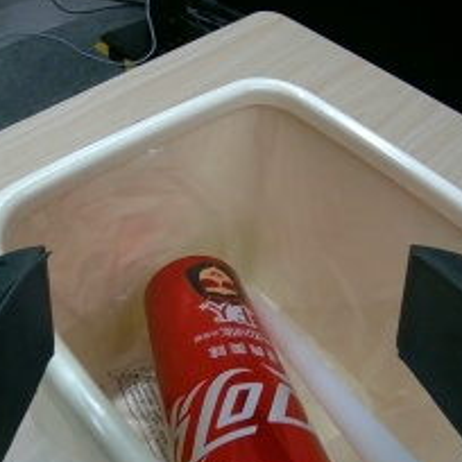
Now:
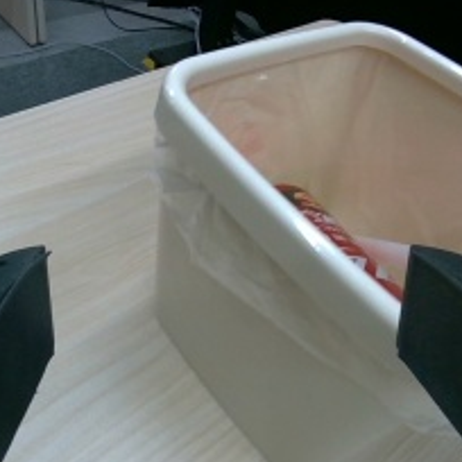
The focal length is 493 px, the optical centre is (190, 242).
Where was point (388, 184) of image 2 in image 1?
[309, 243]
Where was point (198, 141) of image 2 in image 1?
hidden
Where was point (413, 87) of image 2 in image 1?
[319, 145]
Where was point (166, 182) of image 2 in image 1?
hidden
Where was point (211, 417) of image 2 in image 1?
out of view
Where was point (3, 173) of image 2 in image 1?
out of view
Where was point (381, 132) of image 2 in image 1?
[294, 189]
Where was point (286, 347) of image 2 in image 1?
out of view
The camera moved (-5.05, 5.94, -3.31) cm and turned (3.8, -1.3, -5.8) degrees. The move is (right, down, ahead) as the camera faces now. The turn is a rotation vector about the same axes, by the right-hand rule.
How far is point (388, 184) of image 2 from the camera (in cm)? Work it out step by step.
Match in image 1: (309, 243)
Lens distortion: small
With the camera's turn undone = (309, 243) rotated by (-3.8, 1.3, 5.8) degrees = (319, 289)
Disparity in y = 289 - 184 = 105 px
Pixels from centre = 289 - 242 = 47 px
Depth = (focal length · move down - pixels from centre · move ahead) / disparity = (493 · 5.94 - 47 · (-3.31)) / 105 = (2928.42 - (-155.57)) / 105 = 3083.99 / 105 = 29.4 cm
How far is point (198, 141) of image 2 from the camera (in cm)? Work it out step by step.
Match in image 1: hidden, so can't triangulate
Depth ≈ 17.3 cm
